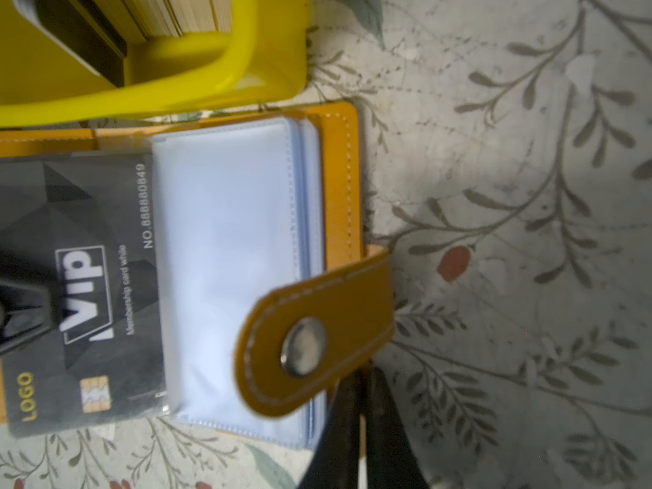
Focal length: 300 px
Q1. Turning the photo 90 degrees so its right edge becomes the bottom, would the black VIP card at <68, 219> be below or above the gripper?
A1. Above

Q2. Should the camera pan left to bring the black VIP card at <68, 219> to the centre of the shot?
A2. Yes

